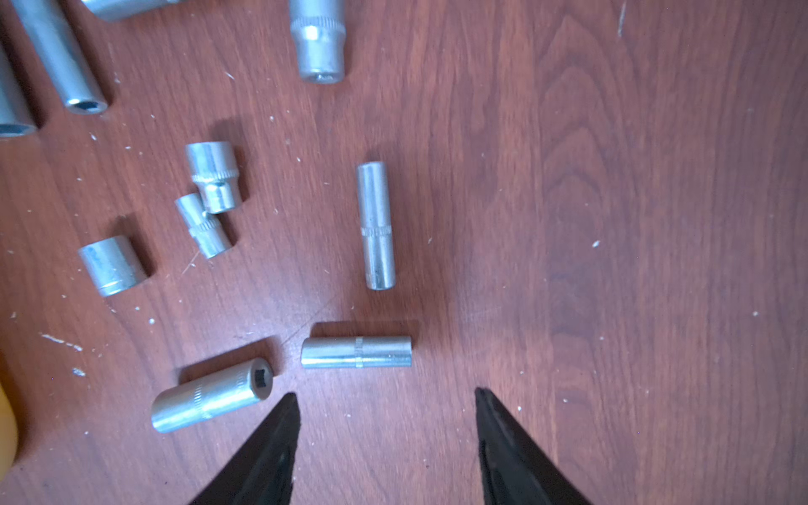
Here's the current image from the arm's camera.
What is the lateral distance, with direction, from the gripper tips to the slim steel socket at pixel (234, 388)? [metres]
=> About 0.065 m to the left.
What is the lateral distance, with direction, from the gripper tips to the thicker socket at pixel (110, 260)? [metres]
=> About 0.109 m to the left.
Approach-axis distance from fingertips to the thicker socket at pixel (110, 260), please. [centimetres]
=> About 3.1 cm.
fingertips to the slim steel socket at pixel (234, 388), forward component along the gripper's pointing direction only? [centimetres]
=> I'd say 1.6 cm.
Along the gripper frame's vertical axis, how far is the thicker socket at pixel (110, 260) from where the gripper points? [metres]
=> Move the gripper 0.036 m up.
